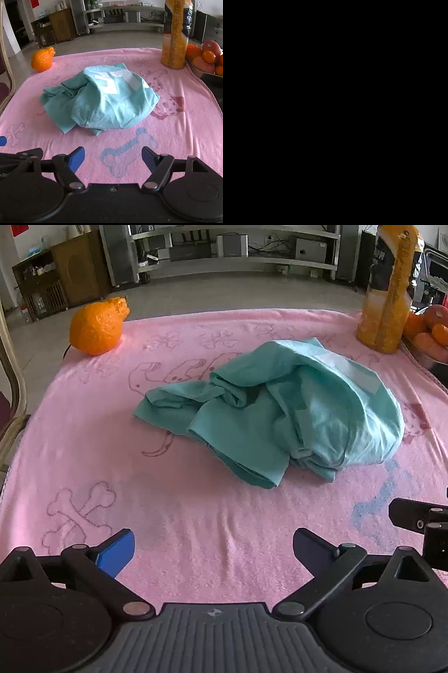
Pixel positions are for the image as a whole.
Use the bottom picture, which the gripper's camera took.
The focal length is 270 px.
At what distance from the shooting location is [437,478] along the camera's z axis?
0.786 ft

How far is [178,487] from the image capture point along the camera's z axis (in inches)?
9.65

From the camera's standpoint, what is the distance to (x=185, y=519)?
0.23 meters

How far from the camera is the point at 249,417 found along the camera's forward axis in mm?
256

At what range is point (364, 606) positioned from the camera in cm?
5.3

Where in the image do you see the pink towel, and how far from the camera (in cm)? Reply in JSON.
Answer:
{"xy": [199, 560], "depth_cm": 20.2}

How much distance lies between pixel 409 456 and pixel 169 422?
0.29 metres

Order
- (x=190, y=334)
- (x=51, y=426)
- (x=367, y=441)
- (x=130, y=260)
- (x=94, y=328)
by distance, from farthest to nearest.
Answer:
(x=130, y=260), (x=190, y=334), (x=94, y=328), (x=51, y=426), (x=367, y=441)

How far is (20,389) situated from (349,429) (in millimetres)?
480

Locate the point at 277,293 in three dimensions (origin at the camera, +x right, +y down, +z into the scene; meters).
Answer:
(0.369, -1.078, 1.586)

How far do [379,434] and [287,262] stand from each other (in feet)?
6.92

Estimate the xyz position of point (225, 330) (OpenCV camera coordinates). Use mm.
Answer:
(4, -211, 435)

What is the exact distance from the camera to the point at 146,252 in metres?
1.64

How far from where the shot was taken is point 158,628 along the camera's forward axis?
49 mm

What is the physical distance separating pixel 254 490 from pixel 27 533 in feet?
0.79

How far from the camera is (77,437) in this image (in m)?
0.29

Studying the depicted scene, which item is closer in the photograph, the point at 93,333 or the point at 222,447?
the point at 222,447

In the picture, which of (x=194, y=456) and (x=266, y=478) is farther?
(x=194, y=456)

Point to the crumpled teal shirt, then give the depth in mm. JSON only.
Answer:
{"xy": [283, 410], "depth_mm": 239}
